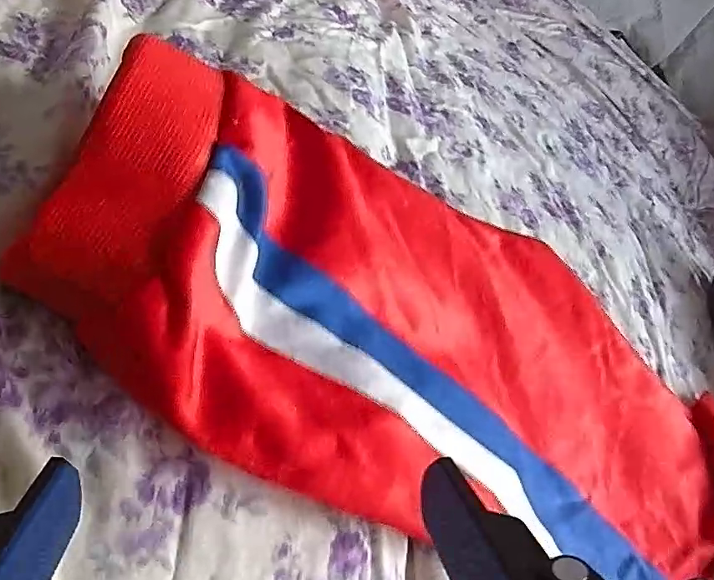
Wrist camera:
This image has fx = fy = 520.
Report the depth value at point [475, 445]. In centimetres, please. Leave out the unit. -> 19.9
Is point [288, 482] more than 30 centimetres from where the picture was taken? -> No
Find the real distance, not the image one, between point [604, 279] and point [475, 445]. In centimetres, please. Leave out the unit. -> 26.6
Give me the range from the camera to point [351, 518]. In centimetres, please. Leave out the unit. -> 15.1
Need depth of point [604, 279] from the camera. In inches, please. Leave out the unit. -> 15.7
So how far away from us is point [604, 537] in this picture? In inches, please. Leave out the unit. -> 8.9
